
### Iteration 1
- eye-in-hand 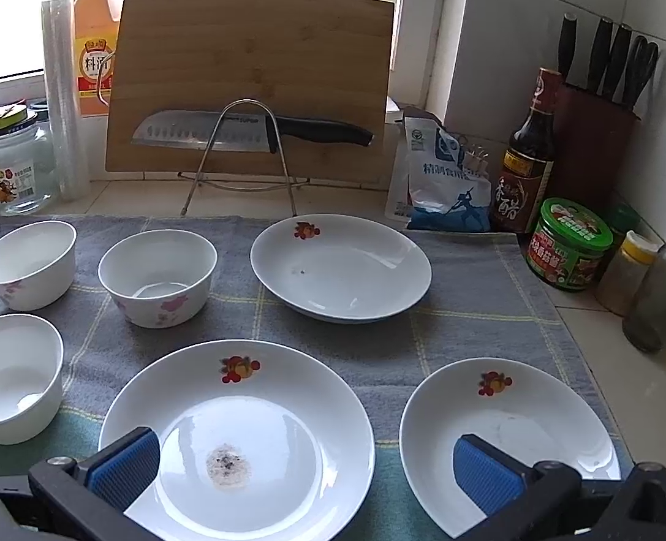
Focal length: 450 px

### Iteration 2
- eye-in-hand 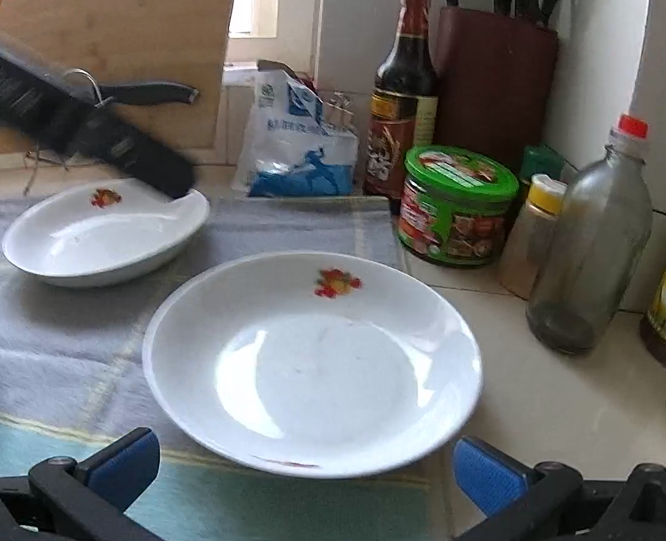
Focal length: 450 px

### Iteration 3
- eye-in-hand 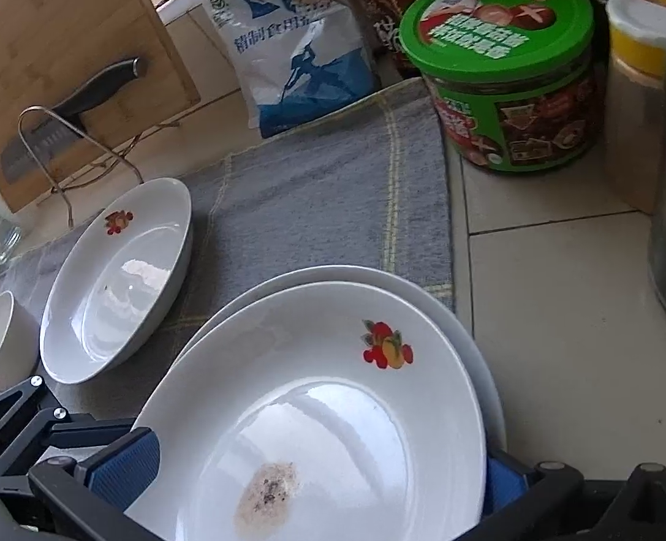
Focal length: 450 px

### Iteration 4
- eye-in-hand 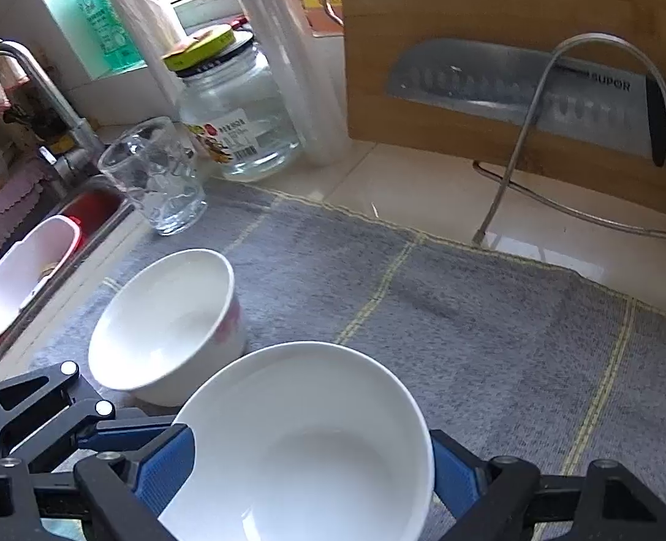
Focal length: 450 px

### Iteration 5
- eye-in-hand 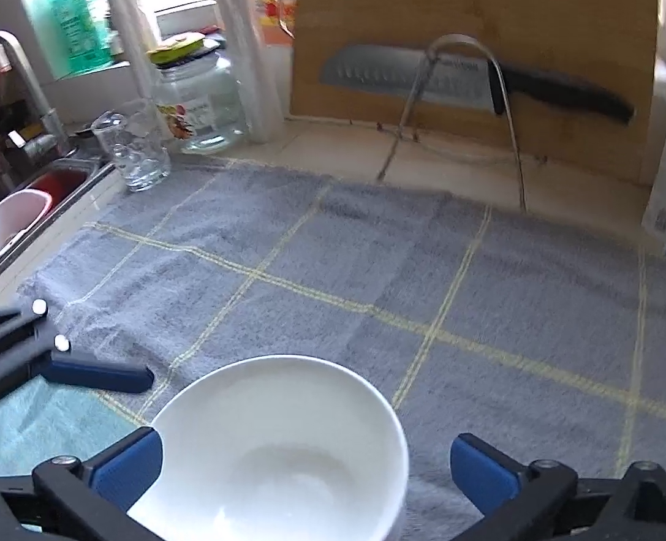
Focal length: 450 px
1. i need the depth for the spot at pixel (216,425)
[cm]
Roughly 16.4 cm.
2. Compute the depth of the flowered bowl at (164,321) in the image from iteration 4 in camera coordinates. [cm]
About 31.2 cm.
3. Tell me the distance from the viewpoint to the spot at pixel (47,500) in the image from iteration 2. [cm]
Around 6.4 cm.
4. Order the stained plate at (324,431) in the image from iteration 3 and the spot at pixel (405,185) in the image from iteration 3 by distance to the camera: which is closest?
The stained plate at (324,431) in the image from iteration 3, it seems.
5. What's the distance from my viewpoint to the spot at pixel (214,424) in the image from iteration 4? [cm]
The camera is 15.4 cm from the spot at pixel (214,424) in the image from iteration 4.
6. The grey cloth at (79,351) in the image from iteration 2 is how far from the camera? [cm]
It's 25.0 cm away.
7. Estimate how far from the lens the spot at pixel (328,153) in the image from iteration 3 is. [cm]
It's 30.5 cm away.
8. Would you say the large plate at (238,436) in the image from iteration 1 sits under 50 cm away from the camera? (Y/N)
Y.
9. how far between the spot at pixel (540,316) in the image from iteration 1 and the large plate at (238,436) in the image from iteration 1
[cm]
Just about 35.3 cm.
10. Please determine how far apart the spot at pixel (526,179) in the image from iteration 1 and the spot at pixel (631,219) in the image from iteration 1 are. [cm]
Just about 15.4 cm.
